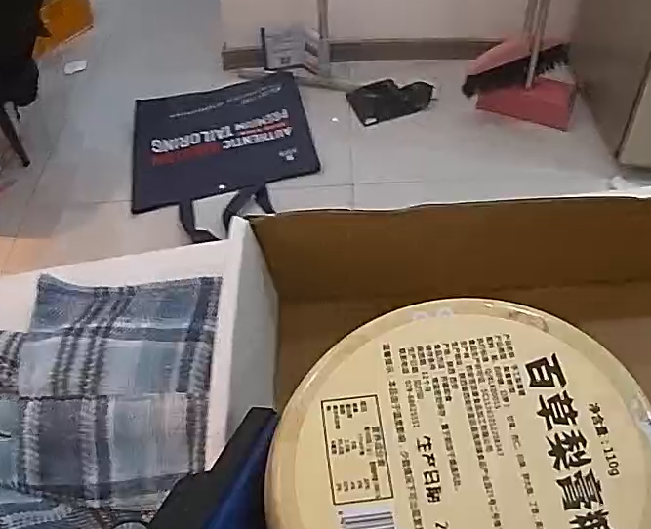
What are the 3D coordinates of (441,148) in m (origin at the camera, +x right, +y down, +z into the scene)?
(0.262, -0.266, 1.342)

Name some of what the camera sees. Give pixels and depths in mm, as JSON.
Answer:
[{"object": "open cardboard box", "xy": [567, 249], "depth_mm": 163}, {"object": "round cream tin", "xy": [467, 483], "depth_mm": 87}, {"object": "dark tote bag", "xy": [221, 142], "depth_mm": 1390}]

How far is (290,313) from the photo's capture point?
17.8cm

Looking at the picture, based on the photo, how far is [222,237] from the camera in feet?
3.99

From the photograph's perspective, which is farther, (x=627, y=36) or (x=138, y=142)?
(x=138, y=142)

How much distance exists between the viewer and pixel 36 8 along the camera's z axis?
1.08 meters

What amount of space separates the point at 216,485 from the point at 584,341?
0.222 ft

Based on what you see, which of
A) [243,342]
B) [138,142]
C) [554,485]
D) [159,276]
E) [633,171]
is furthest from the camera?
[138,142]

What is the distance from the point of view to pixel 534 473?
3.38 inches

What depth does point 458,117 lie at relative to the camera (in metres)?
1.40

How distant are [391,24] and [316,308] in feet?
4.79

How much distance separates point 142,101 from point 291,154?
484 mm

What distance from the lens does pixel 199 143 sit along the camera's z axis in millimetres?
1393

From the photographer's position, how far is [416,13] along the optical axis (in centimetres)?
145.1

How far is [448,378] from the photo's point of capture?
98mm

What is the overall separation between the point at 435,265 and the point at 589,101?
1.43m

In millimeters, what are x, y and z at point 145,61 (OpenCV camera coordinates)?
(-558, -589, 1667)

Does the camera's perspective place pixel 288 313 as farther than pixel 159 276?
No
